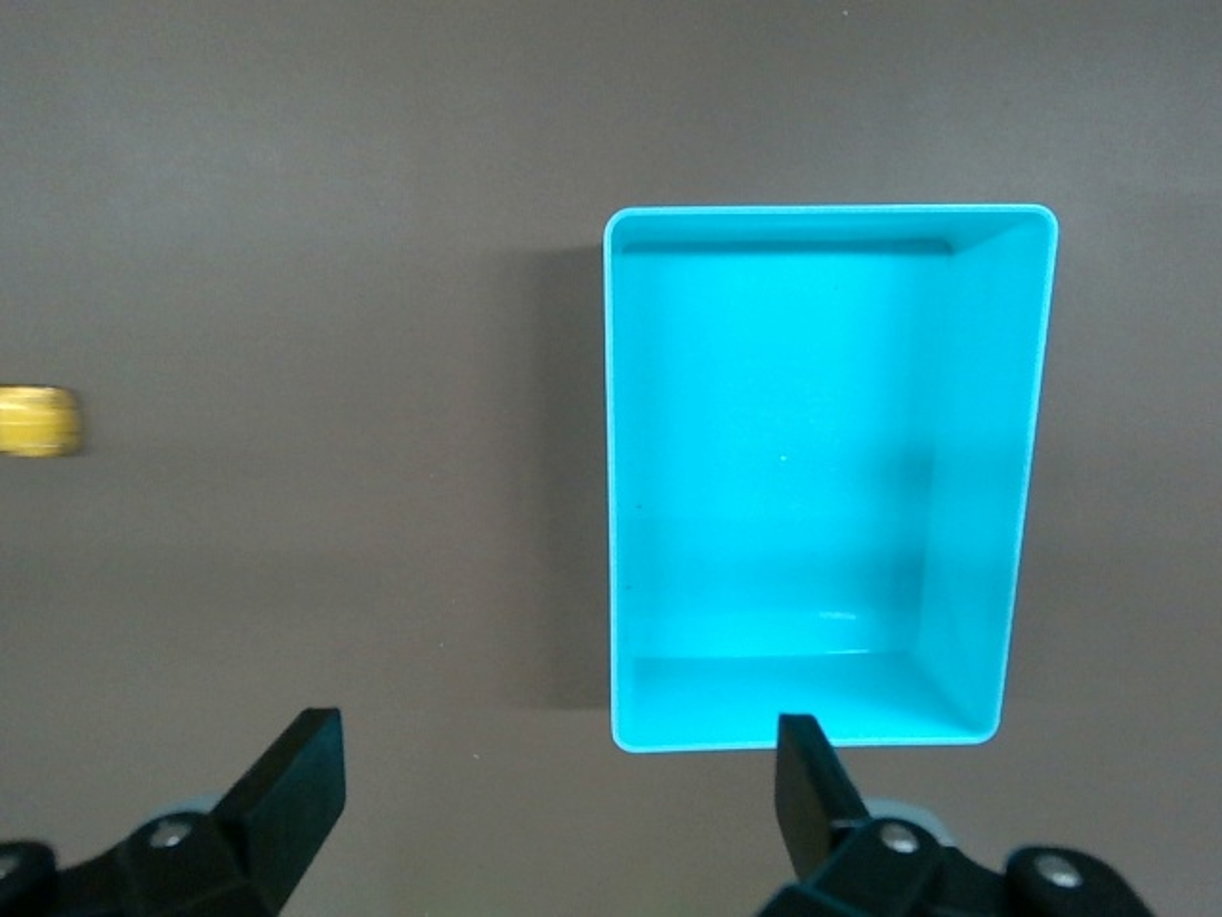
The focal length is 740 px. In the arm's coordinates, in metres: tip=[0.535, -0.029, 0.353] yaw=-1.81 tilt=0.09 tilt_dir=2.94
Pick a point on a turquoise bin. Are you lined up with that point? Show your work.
Turquoise bin: at (829, 214)
Spot straight below the gripper: (593, 446)
Error right in the picture ≈ 0.128 m
Error up in the picture ≈ 0.140 m
Picture right, in the arm's axes = (cos(yaw), sin(yaw)) = (cos(-1.81), sin(-1.81)) = (-0.237, -0.972)
Picture up, in the arm's axes = (-sin(yaw), cos(yaw)) = (0.972, -0.237)
Move = error right · picture right + error up · picture up = 0.128 · (-0.237, -0.972) + 0.140 · (0.972, -0.237) = (0.106, -0.158) m
New position = tip + move = (0.535, -0.029) + (0.106, -0.158) = (0.641, -0.187) m
Length of the move = √(0.106² + (-0.158)²) = 0.190 m
Lined up (within 0.02 m)? 0.190 ≥ 0.02, so no
